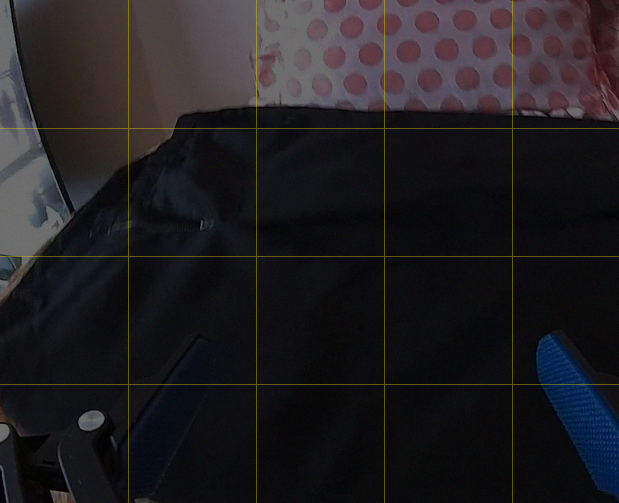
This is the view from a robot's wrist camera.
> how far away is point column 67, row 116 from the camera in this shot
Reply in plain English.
Somewhere near 75 centimeters.
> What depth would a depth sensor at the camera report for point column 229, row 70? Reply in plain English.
Estimated at 61 centimeters.
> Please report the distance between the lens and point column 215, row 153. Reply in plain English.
I'd estimate 43 centimeters.
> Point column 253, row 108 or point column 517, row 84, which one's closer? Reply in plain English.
Point column 517, row 84, I think.
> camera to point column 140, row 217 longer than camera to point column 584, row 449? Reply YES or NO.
YES
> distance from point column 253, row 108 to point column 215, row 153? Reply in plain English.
The distance is about 11 centimeters.
